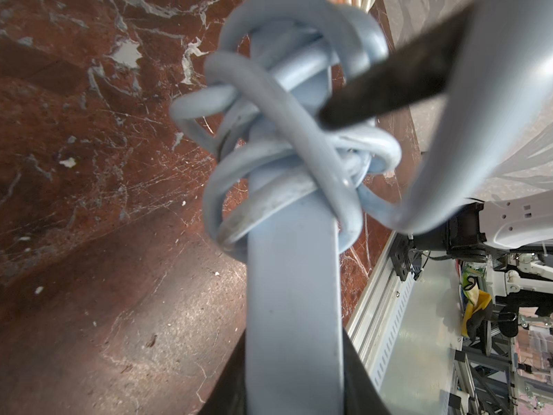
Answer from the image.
<question>Is the pale blue plastic power strip at x=294, y=287 at a shallower depth than pixel x=90, y=230?
Options: No | Yes</question>
<answer>Yes</answer>
<question>What's the distance from my viewpoint to pixel x=262, y=362?
Options: 6.3 cm | 4.3 cm | 2.9 cm</question>
<answer>6.3 cm</answer>
<question>Pixel x=480, y=206 vs pixel x=391, y=164: how much deeper into the scene is the first?
Options: 18.3 cm | 28.0 cm</question>
<answer>28.0 cm</answer>
<question>Is pixel x=357, y=152 at less than 17 cm from the camera?
Options: No | Yes</question>
<answer>Yes</answer>
